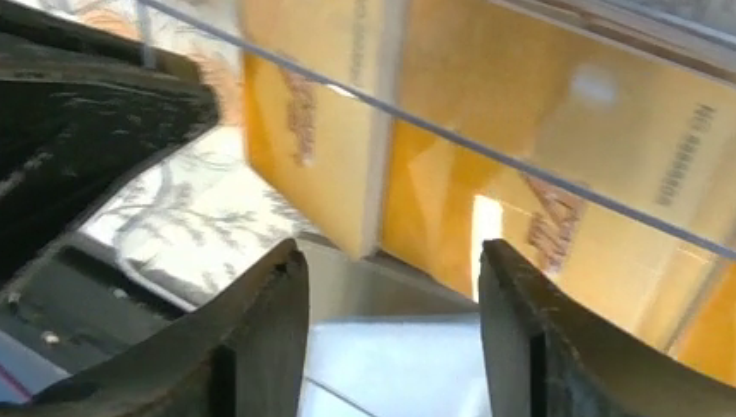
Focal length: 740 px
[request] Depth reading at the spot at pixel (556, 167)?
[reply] 16.1 centimetres
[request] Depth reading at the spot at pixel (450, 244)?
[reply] 19.3 centimetres
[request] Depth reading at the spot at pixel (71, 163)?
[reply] 17.4 centimetres
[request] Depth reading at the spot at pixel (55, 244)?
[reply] 17.6 centimetres
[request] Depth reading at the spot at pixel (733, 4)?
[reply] 14.0 centimetres
